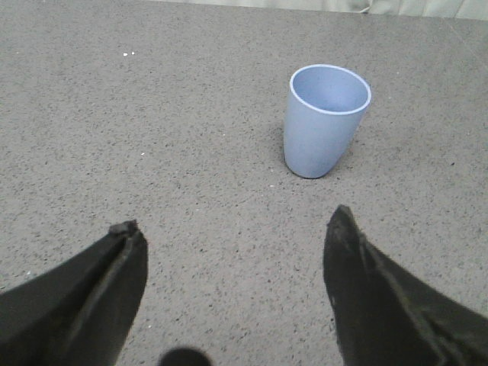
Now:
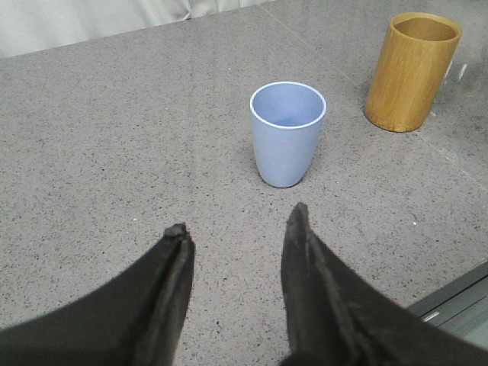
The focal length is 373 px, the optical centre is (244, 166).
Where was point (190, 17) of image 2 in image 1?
[367, 12]
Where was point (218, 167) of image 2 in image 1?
[365, 165]
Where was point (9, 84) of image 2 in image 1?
[188, 26]
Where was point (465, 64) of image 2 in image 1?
out of view
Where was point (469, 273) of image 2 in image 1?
out of view
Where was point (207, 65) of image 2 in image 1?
[375, 62]
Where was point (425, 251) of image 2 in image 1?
out of view
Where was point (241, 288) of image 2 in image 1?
hidden
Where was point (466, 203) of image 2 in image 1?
out of view
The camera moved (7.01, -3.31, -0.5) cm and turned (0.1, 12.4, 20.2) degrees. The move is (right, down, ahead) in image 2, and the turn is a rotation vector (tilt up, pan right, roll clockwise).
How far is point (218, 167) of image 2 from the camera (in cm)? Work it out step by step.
In image 1: (365, 165)
Lens distortion: small
With the camera's turn undone = (365, 165) rotated by (-0.1, -12.4, -20.2) degrees = (275, 139)
Disparity in x = 275 - 218 = 57 px
Pixels from centre = 275 - 244 = 31 px
Depth = (focal length * move right - pixels from centre * move ahead) / disparity = (373 * 7.01 - 31 * (-0.5)) / 57 = (2614.73 - (-15.5)) / 57 = 2630.23 / 57 = 46.1 cm
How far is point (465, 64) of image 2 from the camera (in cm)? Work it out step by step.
In image 1: out of view, so can't triangulate
Depth by eye ~ 62.4 cm
